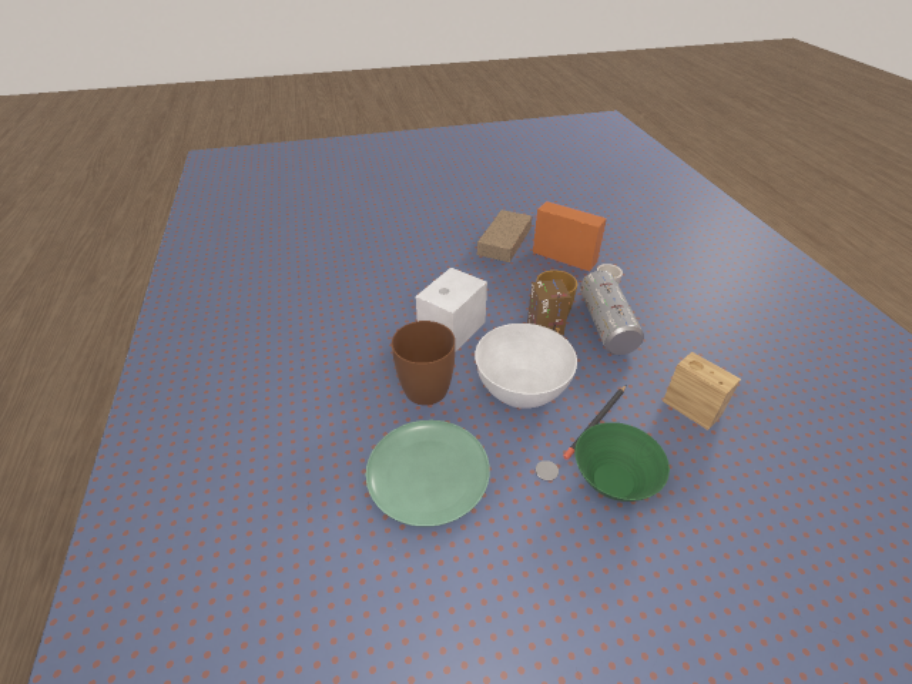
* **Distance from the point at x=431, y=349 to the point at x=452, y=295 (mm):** 81
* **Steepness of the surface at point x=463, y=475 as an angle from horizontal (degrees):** 2
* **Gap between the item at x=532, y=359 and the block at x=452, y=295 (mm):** 49
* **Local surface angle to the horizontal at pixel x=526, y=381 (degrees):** 0
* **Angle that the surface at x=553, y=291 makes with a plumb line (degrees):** 88
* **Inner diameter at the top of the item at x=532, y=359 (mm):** 119
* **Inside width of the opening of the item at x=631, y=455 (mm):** 93
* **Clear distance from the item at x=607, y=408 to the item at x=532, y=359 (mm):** 50
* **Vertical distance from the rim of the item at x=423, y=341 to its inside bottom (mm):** 81
